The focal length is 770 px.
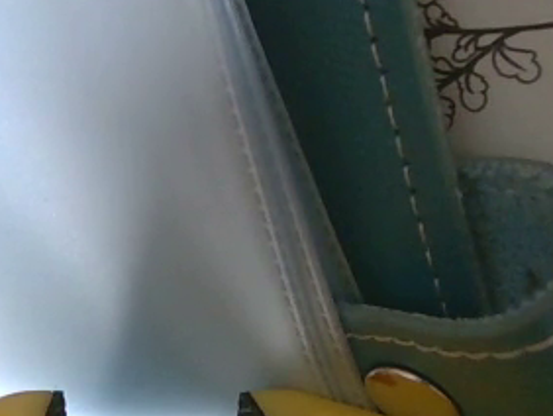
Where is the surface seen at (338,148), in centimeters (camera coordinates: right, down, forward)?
(0.6, -0.6, 7.6)

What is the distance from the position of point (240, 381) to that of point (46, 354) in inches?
1.10

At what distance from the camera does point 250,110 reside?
0.073 meters

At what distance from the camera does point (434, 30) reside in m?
0.075

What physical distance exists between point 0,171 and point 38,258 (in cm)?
1.2

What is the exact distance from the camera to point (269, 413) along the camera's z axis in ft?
0.278

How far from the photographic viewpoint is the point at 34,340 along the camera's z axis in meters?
0.099

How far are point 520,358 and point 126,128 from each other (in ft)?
0.141

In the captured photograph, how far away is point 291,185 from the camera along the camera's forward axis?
7.6 cm

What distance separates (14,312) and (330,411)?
0.043 metres

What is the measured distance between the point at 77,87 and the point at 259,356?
3.5cm

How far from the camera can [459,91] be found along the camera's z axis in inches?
3.00

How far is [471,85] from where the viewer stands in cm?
7.6

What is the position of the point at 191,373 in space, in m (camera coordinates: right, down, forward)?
(-0.010, 0.019, 0.091)

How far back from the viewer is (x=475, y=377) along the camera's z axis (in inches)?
2.95

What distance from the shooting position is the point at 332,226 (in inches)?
3.12

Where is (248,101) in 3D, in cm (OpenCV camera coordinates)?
(-0.3, -1.0, 7.3)
